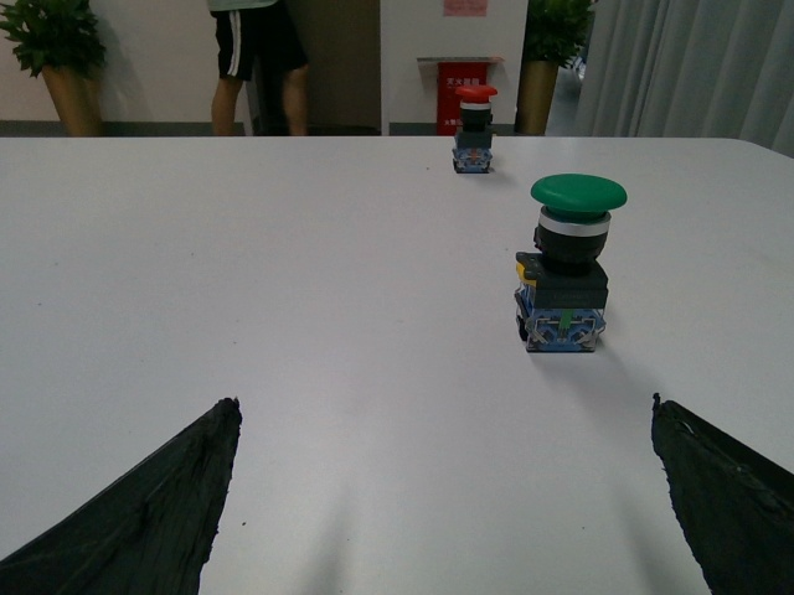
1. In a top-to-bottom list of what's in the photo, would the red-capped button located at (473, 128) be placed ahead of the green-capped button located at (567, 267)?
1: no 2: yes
2
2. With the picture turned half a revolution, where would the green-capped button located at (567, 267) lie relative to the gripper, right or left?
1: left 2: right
1
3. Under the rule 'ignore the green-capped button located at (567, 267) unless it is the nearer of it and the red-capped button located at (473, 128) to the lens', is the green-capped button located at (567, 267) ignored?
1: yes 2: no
2
